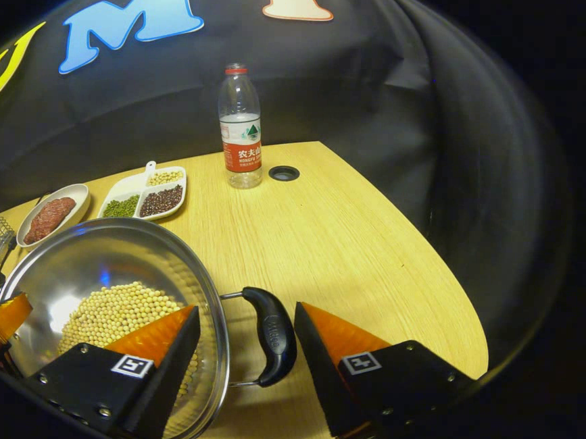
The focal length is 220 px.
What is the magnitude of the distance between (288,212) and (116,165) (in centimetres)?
42.8

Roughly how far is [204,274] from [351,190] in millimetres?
290

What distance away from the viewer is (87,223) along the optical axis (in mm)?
150

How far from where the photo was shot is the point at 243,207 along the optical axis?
303 millimetres

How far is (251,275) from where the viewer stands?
0.701 ft

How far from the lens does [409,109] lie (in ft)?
1.480

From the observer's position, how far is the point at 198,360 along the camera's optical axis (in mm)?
122

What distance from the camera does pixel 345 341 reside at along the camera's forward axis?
9.5cm

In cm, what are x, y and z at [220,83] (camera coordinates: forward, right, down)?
(34.3, -12.8, -31.8)

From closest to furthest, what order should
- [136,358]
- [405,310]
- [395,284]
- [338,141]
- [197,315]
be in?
[136,358]
[197,315]
[405,310]
[395,284]
[338,141]

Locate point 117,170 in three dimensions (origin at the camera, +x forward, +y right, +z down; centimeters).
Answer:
(37.8, -40.7, -13.8)

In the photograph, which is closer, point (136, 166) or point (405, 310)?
point (405, 310)

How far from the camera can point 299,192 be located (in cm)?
34.0

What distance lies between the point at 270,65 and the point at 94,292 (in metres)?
0.536

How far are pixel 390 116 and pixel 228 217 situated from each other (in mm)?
508

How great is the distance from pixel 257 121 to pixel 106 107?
350 mm

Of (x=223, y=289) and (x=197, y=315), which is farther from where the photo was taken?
(x=223, y=289)

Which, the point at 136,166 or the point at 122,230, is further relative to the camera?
the point at 136,166

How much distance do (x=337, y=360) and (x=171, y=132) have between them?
49.9cm

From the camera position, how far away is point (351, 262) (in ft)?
0.769

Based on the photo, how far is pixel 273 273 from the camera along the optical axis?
0.218 metres

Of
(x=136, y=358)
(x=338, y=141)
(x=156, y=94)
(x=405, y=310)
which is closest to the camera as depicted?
(x=136, y=358)

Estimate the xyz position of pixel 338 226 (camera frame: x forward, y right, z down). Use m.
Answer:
(0.281, 0.060, 0.010)
